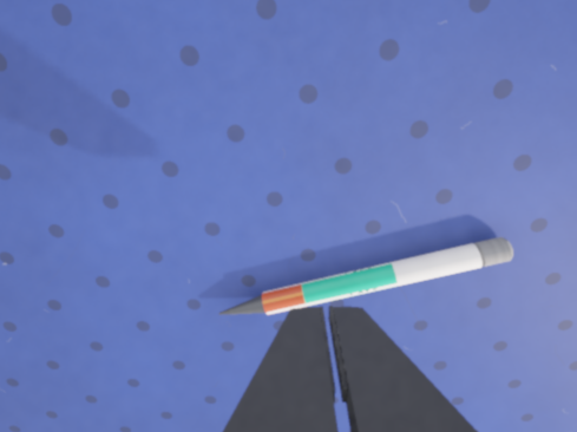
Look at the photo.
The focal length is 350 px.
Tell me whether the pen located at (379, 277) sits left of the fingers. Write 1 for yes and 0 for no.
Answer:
0
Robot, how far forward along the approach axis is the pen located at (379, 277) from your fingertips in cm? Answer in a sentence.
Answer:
I'd say 2.2 cm.
